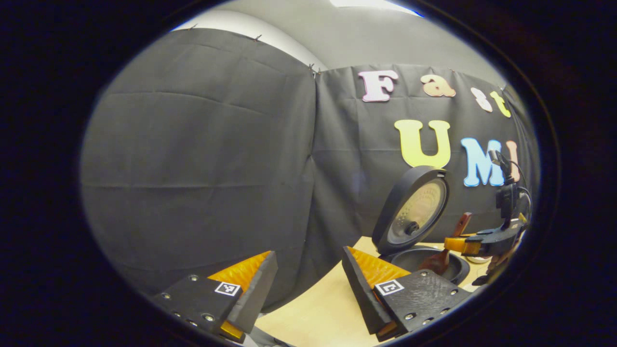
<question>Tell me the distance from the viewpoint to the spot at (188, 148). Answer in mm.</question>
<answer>Roughly 427 millimeters</answer>
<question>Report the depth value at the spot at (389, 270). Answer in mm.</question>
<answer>Roughly 86 millimeters</answer>
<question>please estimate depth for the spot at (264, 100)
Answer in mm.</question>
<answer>Roughly 699 millimeters</answer>
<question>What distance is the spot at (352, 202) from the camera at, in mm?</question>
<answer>Roughly 885 millimeters</answer>
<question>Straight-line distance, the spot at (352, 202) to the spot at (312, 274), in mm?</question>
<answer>Roughly 738 millimeters</answer>
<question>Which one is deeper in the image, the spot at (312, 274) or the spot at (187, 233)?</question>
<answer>The spot at (312, 274)</answer>
